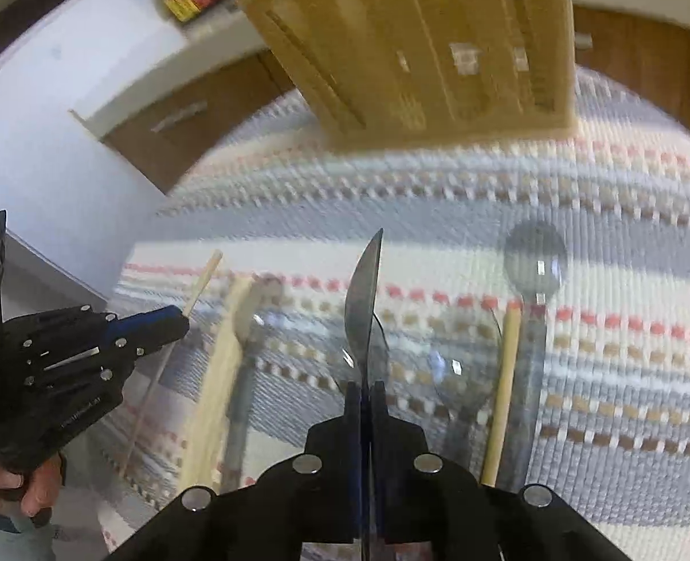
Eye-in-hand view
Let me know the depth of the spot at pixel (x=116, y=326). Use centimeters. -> 18.5 centimeters
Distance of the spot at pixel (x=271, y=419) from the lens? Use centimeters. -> 18.4 centimeters
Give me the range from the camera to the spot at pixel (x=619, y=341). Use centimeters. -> 12.6 centimeters
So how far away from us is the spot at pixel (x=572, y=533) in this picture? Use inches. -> 1.8 inches
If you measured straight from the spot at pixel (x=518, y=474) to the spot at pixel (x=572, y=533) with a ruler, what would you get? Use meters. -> 0.086 meters
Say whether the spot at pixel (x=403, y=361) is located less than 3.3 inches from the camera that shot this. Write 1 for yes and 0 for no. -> 0
